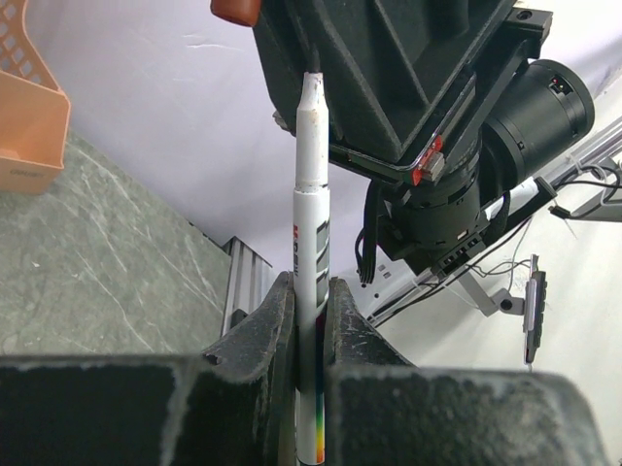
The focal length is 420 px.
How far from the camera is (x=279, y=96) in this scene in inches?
5.87

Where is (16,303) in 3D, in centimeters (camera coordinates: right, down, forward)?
(-23.9, 5.7, 35.2)

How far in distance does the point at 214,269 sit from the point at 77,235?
0.687 ft

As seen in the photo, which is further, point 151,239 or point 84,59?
point 84,59

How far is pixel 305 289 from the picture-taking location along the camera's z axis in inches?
4.46

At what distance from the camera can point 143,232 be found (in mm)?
556

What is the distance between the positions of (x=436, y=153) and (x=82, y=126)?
63.4 cm

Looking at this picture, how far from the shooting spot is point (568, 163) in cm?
71.6

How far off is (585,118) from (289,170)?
51.8cm

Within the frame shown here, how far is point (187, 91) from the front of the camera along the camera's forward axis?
0.629 m

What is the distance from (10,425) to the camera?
33mm

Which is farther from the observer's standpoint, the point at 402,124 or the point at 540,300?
the point at 540,300

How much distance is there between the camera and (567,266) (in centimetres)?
113.0

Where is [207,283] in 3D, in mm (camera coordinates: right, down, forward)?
(-143, 71, 593)

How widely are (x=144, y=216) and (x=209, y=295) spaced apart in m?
0.140

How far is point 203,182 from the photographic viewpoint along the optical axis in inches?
27.54

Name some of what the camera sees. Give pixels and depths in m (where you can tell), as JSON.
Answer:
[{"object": "red pen cap", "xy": [235, 10]}, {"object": "white pen", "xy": [310, 205], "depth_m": 0.108}]
